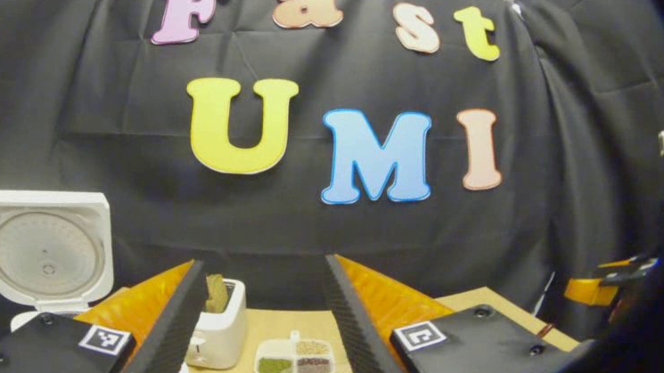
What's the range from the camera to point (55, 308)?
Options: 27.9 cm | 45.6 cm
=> 27.9 cm
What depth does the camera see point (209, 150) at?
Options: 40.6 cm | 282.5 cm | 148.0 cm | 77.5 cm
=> 77.5 cm
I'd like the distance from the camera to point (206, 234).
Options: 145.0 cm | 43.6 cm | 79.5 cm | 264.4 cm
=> 79.5 cm
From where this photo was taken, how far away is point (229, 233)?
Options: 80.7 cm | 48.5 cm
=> 80.7 cm
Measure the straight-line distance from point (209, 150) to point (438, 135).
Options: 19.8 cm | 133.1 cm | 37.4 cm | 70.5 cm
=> 70.5 cm
